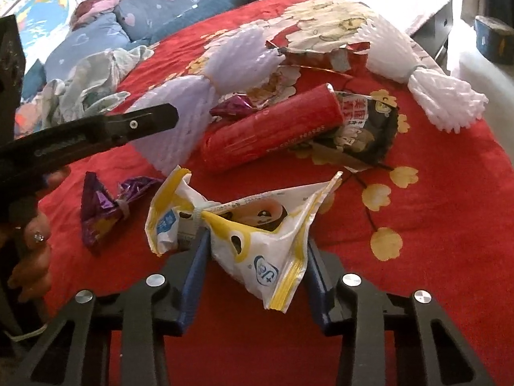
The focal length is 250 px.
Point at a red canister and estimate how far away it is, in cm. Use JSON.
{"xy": [304, 115], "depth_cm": 14.6}
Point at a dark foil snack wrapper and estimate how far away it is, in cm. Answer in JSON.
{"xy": [102, 211], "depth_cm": 17.7}
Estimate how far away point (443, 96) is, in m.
0.108
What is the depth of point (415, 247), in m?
0.095
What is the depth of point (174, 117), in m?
0.174
